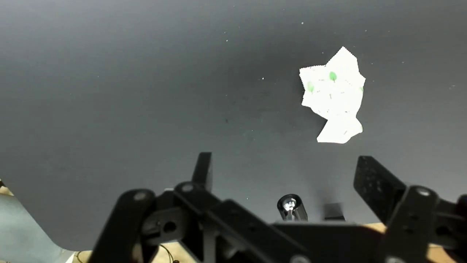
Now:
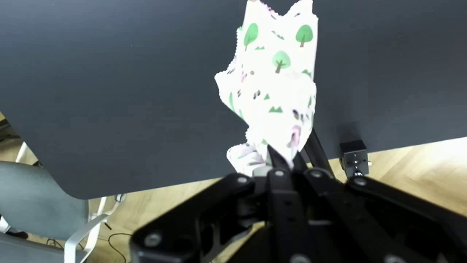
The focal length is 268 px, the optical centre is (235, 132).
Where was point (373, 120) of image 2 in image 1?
[354, 202]
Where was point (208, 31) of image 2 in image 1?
[220, 128]
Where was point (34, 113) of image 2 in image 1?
[35, 178]
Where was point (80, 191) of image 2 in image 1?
[72, 244]
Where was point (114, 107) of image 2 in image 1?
[120, 178]
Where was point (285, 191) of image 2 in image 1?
on the gripper
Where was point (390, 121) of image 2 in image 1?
hidden
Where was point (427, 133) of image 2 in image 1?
hidden
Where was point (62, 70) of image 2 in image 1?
[72, 145]
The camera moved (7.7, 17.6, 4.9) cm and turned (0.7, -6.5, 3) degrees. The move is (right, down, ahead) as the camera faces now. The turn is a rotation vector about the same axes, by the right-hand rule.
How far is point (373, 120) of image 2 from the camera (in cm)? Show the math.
Same point in image 1: (354, 202)
Lens distortion: small
Corrected for the turn = (354, 202) rotated by (-0.7, 6.5, -3) degrees = (397, 202)
Shift in y = 202 − 120 = 82 px
Pixels from centre = 202 − 132 = 70 px
Depth = (focal length × move down − pixels from centre × move ahead) / shift = (268 × 17.6 − 70 × 4.9) / 82 = (4716.8 − 343) / 82 = 4373.8 / 82 = 53.3 cm
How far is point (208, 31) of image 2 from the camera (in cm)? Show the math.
Same point in image 1: (220, 128)
Lens distortion: small
Corrected for the turn = (220, 128) rotated by (-0.7, 6.5, -3) degrees = (250, 131)
Shift in y = 131 − 31 = 100 px
Pixels from centre = 131 − 132 = -1 px
Depth = (focal length × move down − pixels from centre × move ahead) / shift = (268 × 17.6 − (-1) × 4.9) / 100 = (4716.8 − (-4.9)) / 100 = 4721.7 / 100 = 47.2 cm
